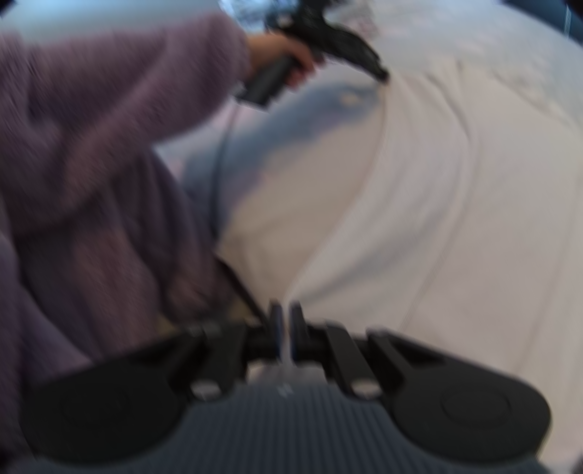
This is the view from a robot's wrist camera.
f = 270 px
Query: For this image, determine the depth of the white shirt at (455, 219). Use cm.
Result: About 23.8 centimetres
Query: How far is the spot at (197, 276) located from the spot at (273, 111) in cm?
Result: About 27.6 centimetres
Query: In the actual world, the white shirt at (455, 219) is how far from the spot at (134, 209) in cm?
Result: About 32.4 centimetres
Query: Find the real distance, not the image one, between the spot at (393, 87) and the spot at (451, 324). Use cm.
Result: About 35.3 centimetres
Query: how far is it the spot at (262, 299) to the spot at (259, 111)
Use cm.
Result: About 30.6 centimetres
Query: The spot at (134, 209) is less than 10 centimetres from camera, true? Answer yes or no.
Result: No
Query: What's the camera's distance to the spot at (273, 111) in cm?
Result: About 39.3 centimetres
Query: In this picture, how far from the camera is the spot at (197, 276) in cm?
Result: About 28.9 centimetres
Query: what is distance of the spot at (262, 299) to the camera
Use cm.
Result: About 27.2 centimetres
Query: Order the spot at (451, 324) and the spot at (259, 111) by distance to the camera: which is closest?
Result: The spot at (451, 324)
